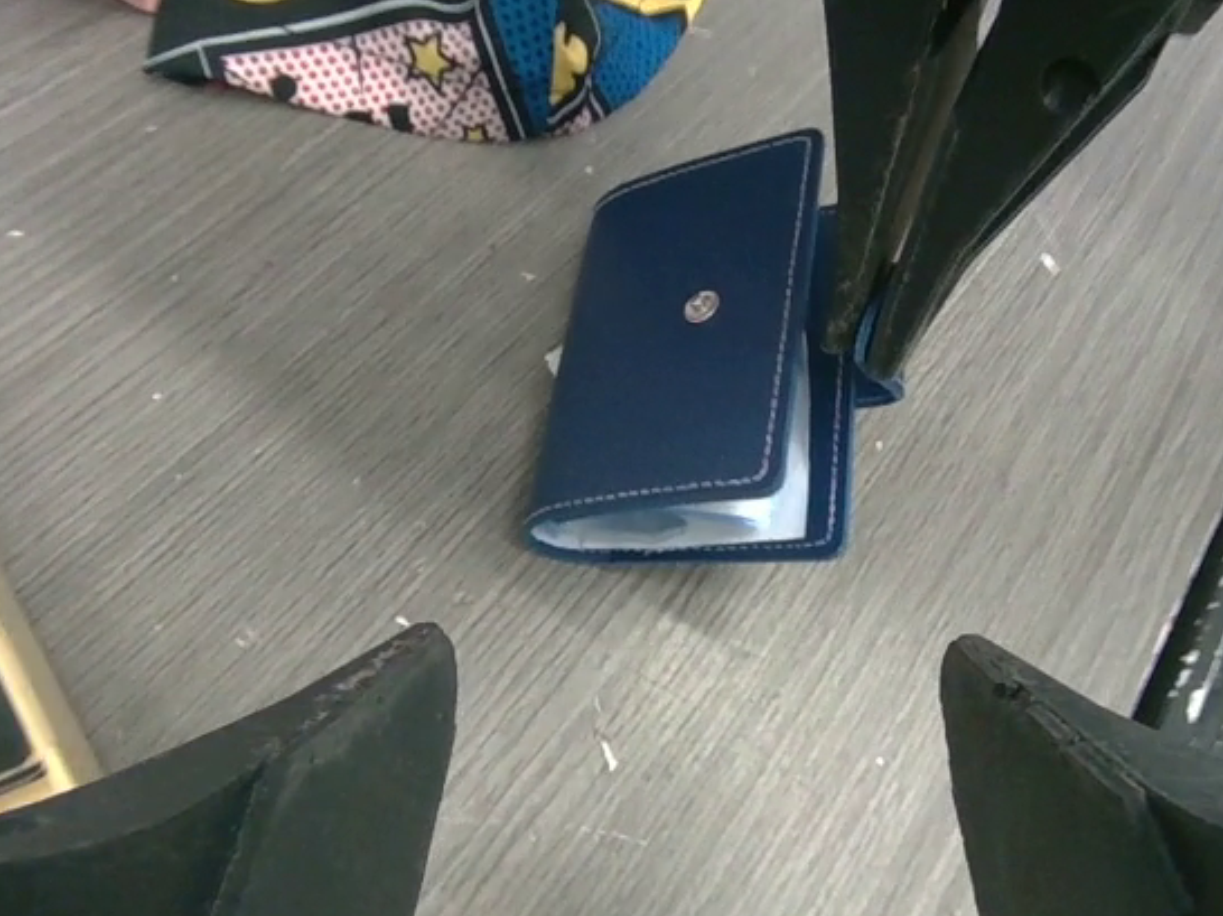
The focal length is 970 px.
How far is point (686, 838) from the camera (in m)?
0.23
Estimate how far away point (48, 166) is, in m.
0.24
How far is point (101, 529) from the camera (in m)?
0.21
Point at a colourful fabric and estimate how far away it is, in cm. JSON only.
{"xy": [471, 68], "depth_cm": 26.1}
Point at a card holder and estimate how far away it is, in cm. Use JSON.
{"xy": [702, 408], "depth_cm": 21.2}
